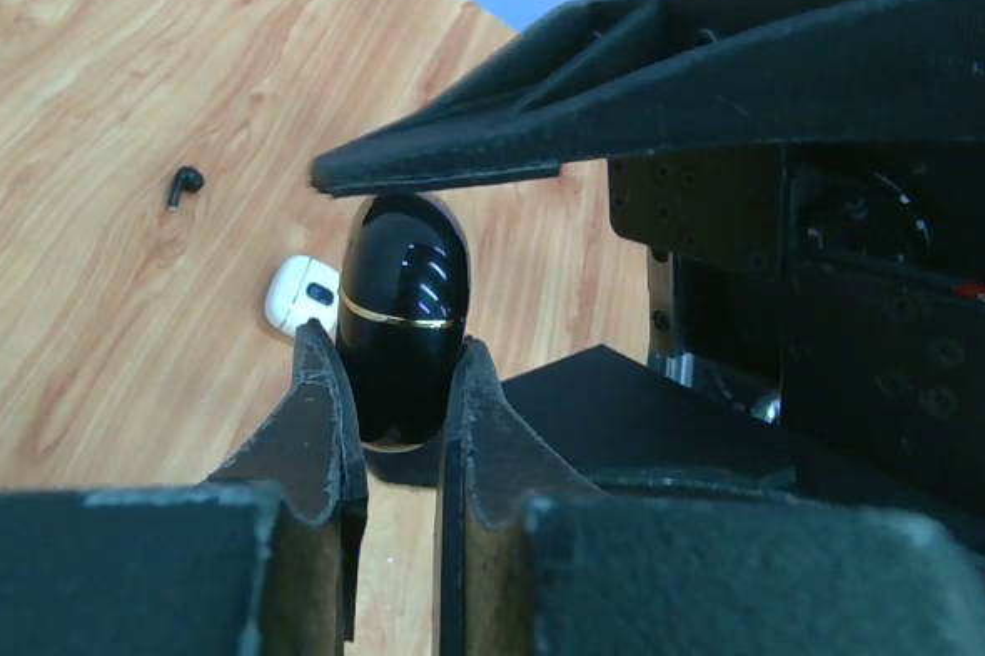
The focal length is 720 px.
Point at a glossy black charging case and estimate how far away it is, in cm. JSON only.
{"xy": [403, 292], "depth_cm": 12.0}
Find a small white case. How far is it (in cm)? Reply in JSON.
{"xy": [301, 294], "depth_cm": 44.3}
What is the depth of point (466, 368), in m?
0.122
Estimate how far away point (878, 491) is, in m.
0.135
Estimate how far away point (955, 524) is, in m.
0.126
